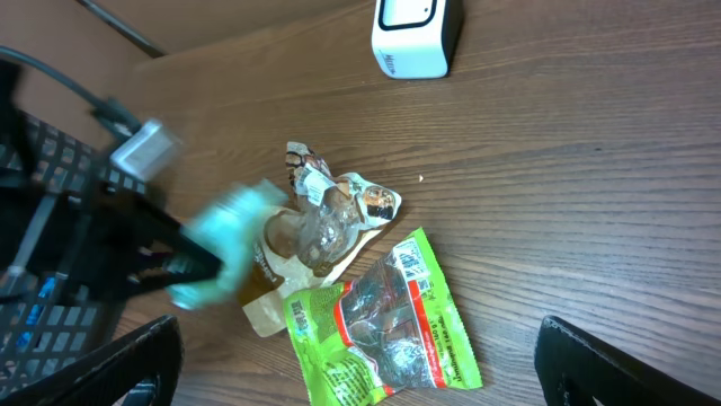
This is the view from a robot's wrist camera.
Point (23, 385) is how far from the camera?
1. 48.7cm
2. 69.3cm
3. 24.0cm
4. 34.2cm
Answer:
1
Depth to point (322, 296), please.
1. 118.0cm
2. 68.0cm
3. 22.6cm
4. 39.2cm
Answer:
4
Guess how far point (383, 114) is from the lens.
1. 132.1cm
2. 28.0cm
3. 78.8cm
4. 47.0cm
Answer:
4
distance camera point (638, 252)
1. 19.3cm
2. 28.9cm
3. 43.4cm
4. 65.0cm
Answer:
2
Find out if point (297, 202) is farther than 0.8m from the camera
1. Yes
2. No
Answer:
2
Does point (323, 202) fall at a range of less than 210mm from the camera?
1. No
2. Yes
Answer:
1
